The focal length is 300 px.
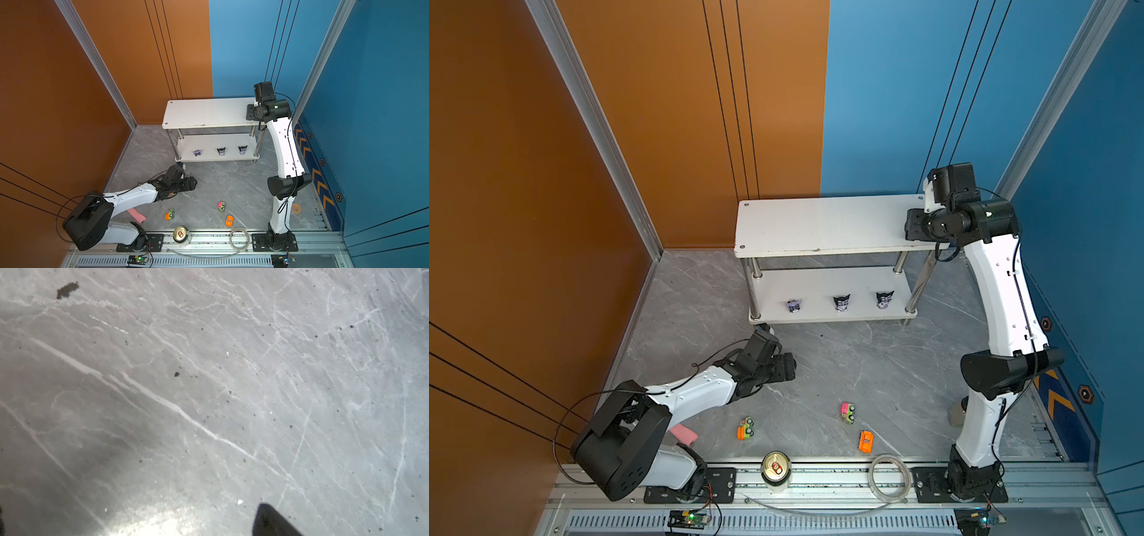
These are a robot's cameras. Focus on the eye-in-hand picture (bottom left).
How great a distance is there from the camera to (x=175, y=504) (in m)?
0.14

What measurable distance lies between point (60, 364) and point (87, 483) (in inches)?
1.84

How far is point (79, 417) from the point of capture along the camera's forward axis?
11.3 cm

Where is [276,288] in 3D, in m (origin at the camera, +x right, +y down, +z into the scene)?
(0.034, -0.062, 0.181)

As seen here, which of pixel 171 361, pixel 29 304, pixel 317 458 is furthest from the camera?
pixel 317 458

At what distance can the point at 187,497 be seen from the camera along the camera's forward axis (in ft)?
0.49

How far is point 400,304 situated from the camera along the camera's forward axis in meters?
0.26

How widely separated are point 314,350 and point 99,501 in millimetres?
150

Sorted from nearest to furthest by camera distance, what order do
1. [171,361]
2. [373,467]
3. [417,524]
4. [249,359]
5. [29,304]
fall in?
[29,304]
[171,361]
[249,359]
[373,467]
[417,524]

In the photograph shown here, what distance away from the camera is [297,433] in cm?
19.3

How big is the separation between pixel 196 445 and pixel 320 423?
0.291 feet

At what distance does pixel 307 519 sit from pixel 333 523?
0.075ft

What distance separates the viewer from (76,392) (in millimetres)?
112

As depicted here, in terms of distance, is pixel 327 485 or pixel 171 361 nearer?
pixel 171 361

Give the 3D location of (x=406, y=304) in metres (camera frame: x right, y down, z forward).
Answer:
(0.136, -0.071, 0.263)

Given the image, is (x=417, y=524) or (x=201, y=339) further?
(x=417, y=524)

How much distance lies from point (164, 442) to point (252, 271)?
10.1cm

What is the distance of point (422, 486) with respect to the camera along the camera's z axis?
273mm

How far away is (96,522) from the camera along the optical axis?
4.76 inches

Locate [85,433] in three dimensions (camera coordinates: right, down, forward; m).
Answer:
(-0.053, 0.013, 0.115)

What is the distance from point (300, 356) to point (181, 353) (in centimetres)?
8.2

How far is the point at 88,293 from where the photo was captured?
112 mm
